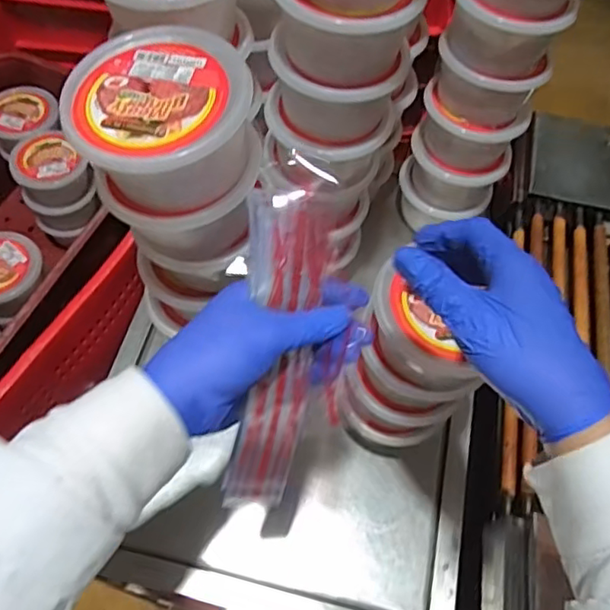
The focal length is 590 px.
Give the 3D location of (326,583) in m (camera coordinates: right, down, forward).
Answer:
(0.021, 0.274, 0.584)

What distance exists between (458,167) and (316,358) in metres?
0.422

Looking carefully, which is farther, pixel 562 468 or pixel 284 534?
pixel 284 534

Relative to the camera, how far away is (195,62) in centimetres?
38.1

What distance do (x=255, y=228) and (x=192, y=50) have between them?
0.123 m

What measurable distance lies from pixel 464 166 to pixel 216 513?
0.484 m

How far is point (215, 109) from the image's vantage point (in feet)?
1.187

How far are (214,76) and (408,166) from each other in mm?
437

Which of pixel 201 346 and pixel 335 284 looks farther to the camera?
pixel 335 284

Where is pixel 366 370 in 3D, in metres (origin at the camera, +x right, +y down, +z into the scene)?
(0.058, 0.061, 0.555)

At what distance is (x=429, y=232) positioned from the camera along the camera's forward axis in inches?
15.11

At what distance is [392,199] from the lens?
81.0cm

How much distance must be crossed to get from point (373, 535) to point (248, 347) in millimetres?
345

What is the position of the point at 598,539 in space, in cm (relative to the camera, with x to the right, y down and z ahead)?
(14.1, 11.2, 28.4)

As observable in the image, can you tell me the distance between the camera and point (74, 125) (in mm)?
357

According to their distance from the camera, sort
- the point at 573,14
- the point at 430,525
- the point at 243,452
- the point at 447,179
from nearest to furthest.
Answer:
the point at 243,452 → the point at 573,14 → the point at 430,525 → the point at 447,179

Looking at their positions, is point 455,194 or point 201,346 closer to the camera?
point 201,346

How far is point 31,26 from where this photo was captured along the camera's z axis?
1239mm

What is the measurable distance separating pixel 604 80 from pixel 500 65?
205.8cm

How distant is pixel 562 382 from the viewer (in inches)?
11.78

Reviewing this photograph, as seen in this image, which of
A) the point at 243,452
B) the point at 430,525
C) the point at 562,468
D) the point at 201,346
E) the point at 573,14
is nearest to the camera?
the point at 562,468

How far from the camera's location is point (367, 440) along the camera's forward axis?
61.5 cm

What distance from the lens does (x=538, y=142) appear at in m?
0.778
